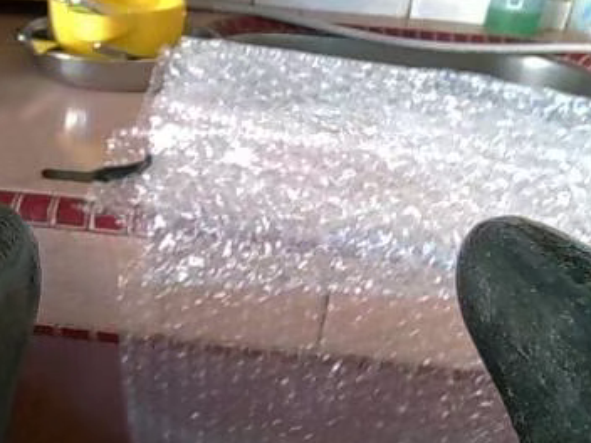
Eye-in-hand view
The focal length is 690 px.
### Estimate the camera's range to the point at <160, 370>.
38.8 centimetres

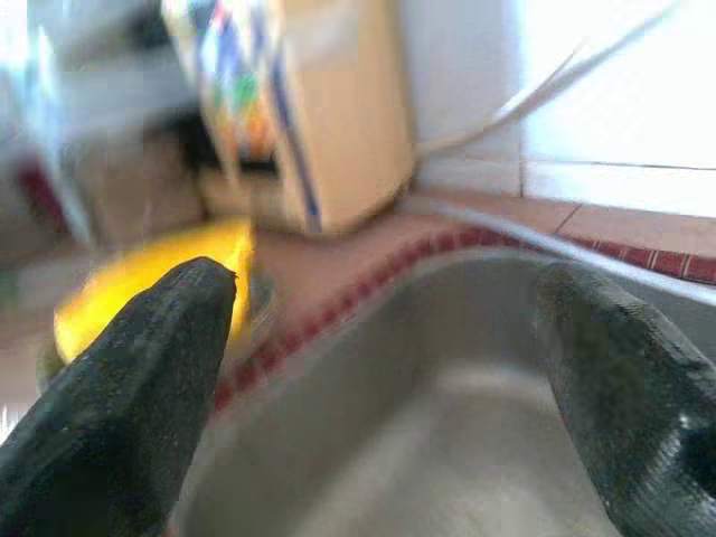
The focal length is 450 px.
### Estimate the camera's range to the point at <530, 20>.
36.5 centimetres

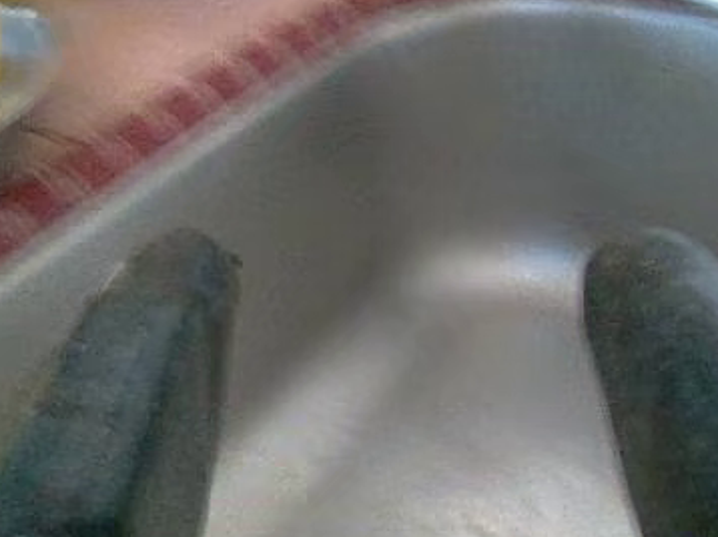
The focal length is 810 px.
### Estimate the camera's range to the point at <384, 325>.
37.7 centimetres

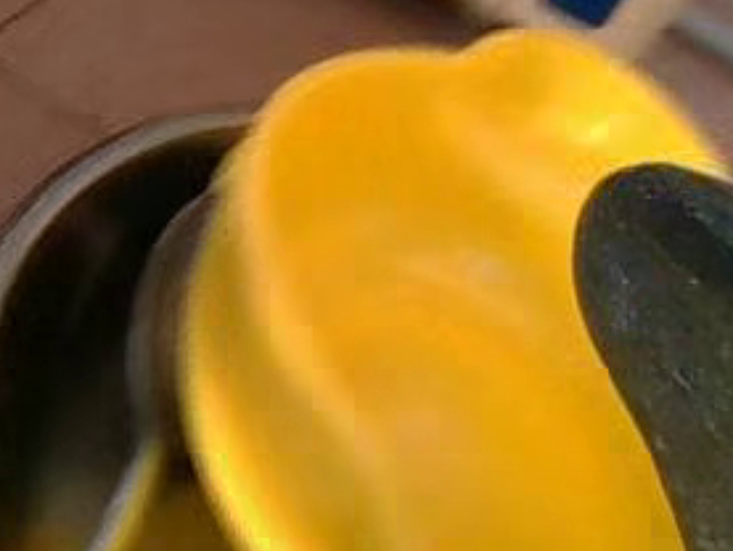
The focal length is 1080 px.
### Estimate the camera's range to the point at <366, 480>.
11.9 centimetres

